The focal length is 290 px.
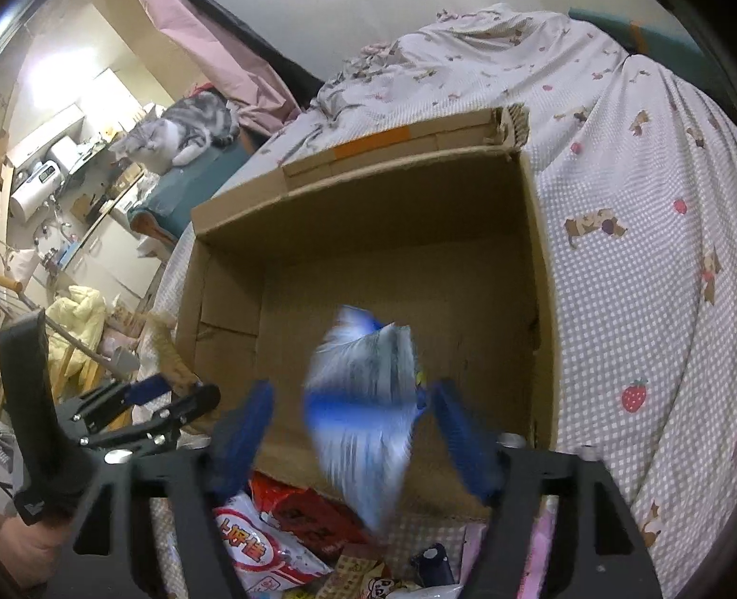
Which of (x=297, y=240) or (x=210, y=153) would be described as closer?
(x=297, y=240)

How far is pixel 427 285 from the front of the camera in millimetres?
237

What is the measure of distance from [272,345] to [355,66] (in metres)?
1.16

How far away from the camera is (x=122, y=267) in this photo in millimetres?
1848

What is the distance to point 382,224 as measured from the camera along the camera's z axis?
0.22 meters

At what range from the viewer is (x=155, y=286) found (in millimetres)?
2125

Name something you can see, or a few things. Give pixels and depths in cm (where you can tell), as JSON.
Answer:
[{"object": "blue-and-white snack bag", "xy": [365, 415]}, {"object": "open cardboard box", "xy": [460, 278], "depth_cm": 22.6}]

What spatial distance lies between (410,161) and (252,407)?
0.479 feet

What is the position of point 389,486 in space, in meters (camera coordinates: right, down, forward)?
(0.007, 0.057, 0.076)

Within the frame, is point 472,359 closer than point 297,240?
Yes

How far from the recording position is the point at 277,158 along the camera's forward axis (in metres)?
0.61

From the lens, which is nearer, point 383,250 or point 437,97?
point 383,250

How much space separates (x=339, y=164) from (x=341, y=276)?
16.3 cm

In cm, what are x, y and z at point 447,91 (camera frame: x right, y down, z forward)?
(19.0, -48.5, 53.8)

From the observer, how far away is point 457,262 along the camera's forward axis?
0.23 meters

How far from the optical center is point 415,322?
0.23 metres

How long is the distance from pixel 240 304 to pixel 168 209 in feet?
1.10

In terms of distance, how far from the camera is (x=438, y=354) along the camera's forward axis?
218 mm
